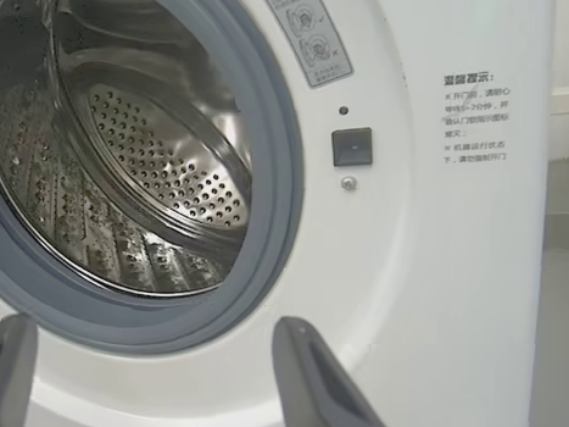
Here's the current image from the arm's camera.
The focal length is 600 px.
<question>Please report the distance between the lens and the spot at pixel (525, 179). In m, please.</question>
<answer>0.332 meters</answer>
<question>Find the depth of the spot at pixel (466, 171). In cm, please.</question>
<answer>33.6 centimeters</answer>
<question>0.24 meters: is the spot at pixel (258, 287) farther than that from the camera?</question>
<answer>Yes</answer>
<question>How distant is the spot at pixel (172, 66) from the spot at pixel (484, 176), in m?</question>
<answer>0.431 meters</answer>
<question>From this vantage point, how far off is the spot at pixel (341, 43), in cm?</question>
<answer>33.8 centimeters</answer>
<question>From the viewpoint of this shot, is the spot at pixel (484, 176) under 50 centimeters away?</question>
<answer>Yes</answer>
